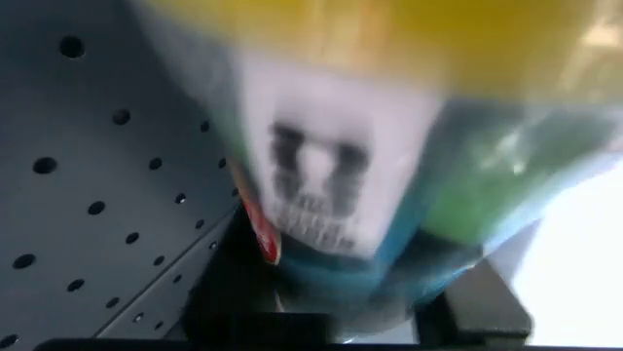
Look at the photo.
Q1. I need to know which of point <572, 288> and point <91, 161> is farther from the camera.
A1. point <572, 288>

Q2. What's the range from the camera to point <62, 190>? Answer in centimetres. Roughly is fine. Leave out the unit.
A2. 10

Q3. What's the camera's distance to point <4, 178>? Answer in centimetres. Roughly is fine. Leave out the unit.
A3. 8

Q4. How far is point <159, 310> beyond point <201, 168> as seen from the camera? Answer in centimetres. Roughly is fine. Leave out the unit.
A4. 3

